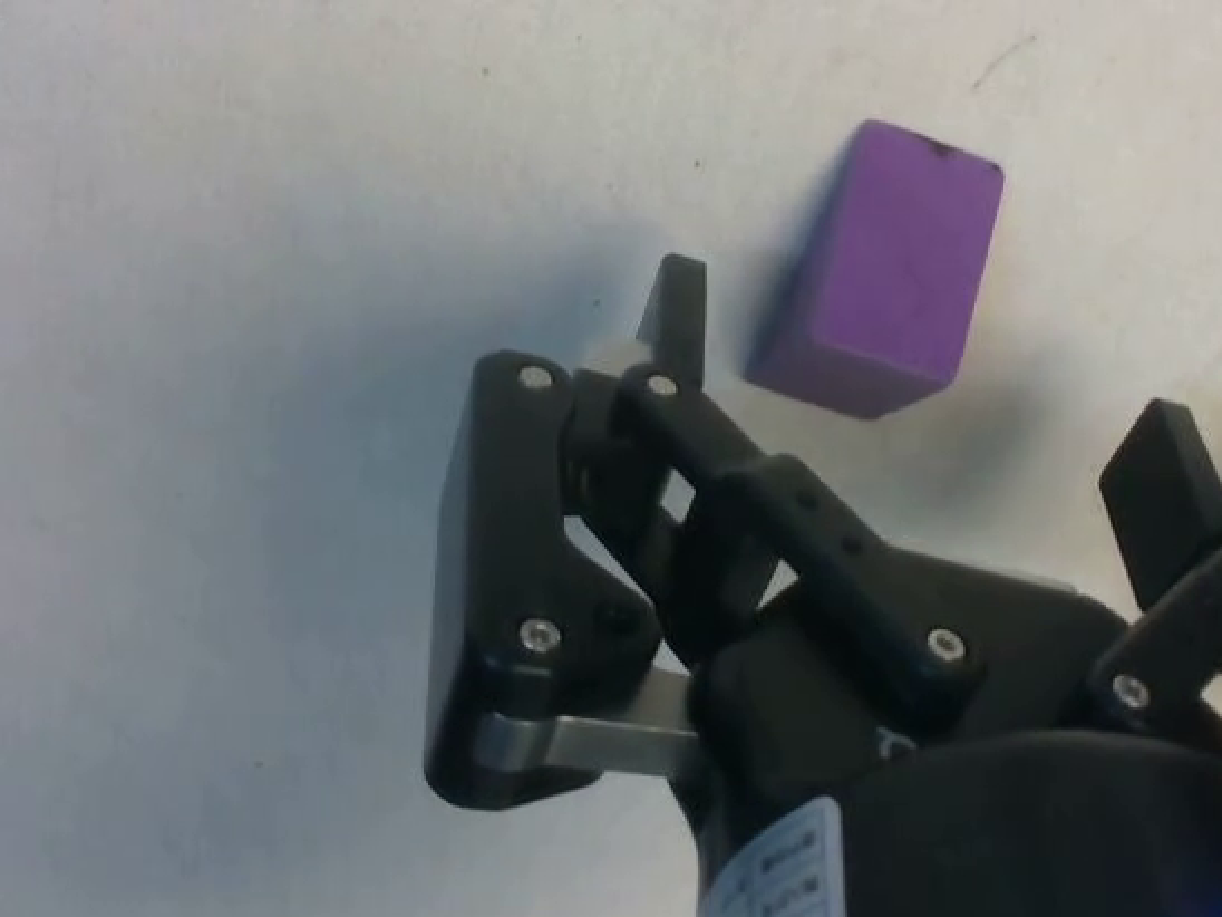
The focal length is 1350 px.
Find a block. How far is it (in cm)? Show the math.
Position in the image: (875, 268)
Opposite edges: (837, 412), (928, 139)
Apparent size = sqrt((928 - 837)^2 + (412 - 139)^2) = 288 px
Real size: about 5.6 cm
Distance = focal length * real size / apparent size = 1350 * 5.6 / 288 = 26.2 cm
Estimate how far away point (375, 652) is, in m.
0.32
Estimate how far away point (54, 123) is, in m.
0.24
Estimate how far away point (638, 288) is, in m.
0.26
